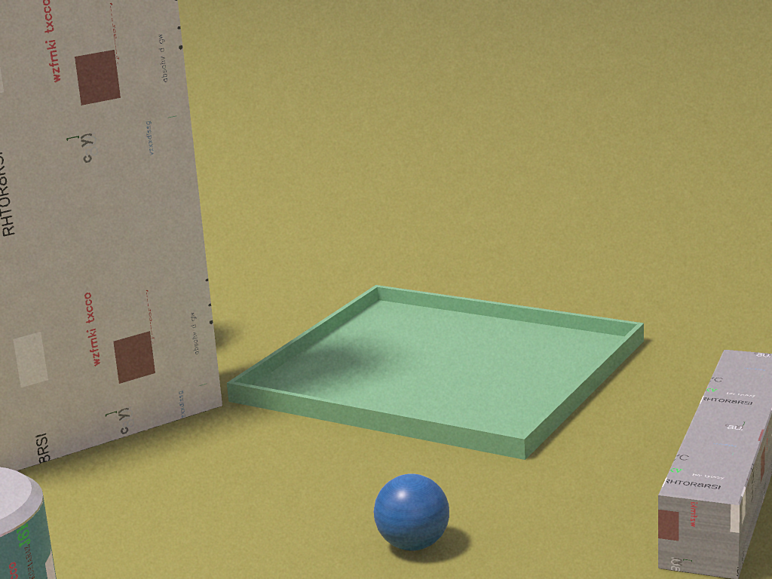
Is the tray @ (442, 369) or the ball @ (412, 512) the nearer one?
ball
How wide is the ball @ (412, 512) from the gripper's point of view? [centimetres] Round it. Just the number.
4
